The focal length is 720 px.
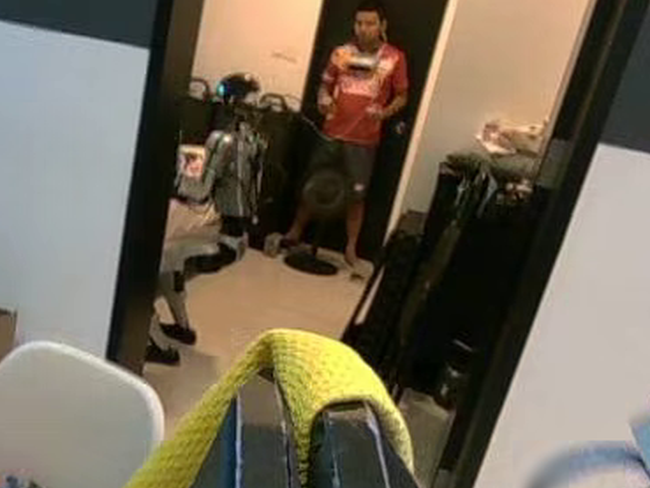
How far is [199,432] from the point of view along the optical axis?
0.11 meters

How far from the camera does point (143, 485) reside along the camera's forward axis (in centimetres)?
11.7

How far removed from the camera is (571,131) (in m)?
1.25

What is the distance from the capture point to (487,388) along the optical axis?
1.31 meters

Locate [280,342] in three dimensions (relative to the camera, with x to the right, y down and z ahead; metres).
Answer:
(-0.007, 0.015, 0.107)

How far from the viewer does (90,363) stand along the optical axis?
30.63 inches

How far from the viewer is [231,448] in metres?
0.08

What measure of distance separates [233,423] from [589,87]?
1.24 m

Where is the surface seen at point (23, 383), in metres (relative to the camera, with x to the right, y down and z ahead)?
(-0.347, 0.160, 0.785)

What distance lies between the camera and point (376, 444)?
85 millimetres

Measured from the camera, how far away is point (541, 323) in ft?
4.16

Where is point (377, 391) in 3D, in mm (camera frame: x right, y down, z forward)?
(7, 20, 99)

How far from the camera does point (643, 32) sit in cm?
117.8
